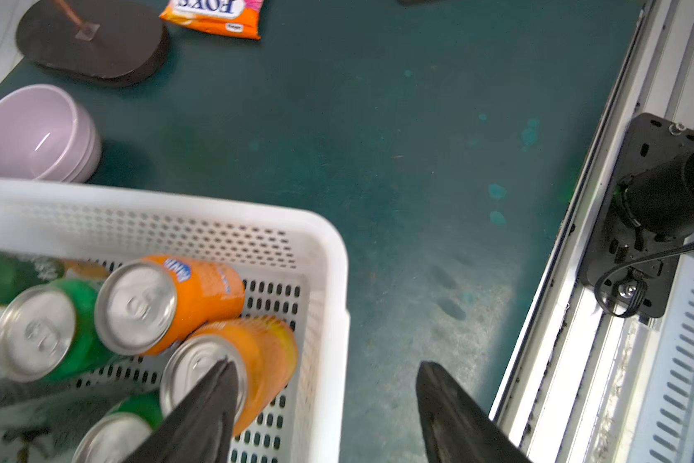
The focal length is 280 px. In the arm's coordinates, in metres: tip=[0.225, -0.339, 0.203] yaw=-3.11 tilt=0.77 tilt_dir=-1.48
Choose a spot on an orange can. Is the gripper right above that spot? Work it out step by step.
Orange can: pixel (161, 294)
Going straight down, the gripper lands at: (336, 346)
Error right in the image ≈ -0.107 m
Error up in the image ≈ 0.030 m
Image right, in the arm's axes = (cos(yaw), sin(yaw)) = (cos(-3.11), sin(-3.11)) = (-1.000, -0.032)
Image up, in the arm's axes = (-sin(yaw), cos(yaw)) = (0.032, -1.000)
Move = error right * image right + error up * image up = -0.107 * (-1.000, -0.032) + 0.030 * (0.032, -1.000) = (0.108, -0.027) m
New position = tip + move = (0.225, -0.339) + (0.108, -0.027) = (0.333, -0.366) m
Length of the move = sqrt(0.108^2 + (-0.027)^2) = 0.111 m
Lined up (within 0.02 m)? 0.111 >= 0.02, so no
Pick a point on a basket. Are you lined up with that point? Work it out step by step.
Basket: pixel (283, 248)
Going straight down, the gripper lands at: (336, 346)
Error right in the image ≈ -0.042 m
Error up in the image ≈ 0.065 m
Image right, in the arm's axes = (cos(yaw), sin(yaw)) = (cos(-3.11), sin(-3.11)) = (-1.000, -0.032)
Image up, in the arm's axes = (-sin(yaw), cos(yaw)) = (0.032, -1.000)
Move = error right * image right + error up * image up = -0.042 * (-1.000, -0.032) + 0.065 * (0.032, -1.000) = (0.044, -0.064) m
New position = tip + move = (0.225, -0.339) + (0.044, -0.064) = (0.269, -0.403) m
Length of the move = sqrt(0.044^2 + (-0.064)^2) = 0.078 m
Lined up (within 0.02 m)? 0.078 >= 0.02, so no
